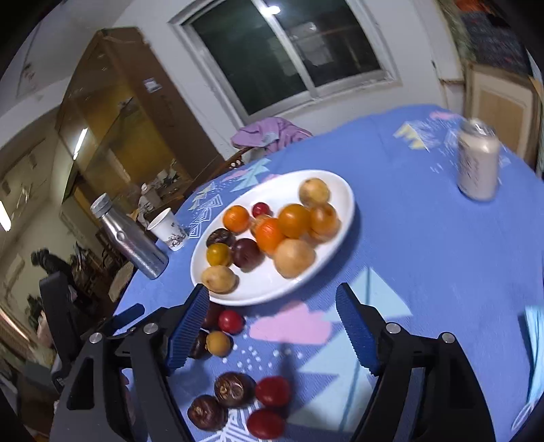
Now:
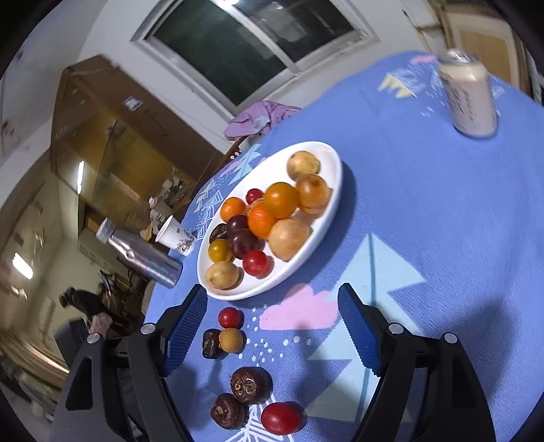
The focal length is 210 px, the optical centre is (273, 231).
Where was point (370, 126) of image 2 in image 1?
[381, 169]
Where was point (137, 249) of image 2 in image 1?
[128, 232]
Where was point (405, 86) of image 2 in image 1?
[420, 139]
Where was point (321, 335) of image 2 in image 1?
[312, 351]
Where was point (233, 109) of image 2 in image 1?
[245, 118]
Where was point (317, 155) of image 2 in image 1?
[329, 185]
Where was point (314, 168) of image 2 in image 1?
[324, 197]
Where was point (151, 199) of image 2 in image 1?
[144, 185]
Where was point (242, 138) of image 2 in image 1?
[247, 148]
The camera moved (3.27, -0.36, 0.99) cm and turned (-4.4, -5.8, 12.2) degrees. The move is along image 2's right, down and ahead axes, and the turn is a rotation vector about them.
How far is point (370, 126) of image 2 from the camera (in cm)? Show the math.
Match in image 1: (381, 169)
Lens distortion: too large to triangulate
Estimated depth ≈ 26.4 cm
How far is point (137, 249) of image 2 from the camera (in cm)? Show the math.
Match in image 1: (128, 232)
Lens distortion: too large to triangulate
Estimated depth ≈ 37.6 cm
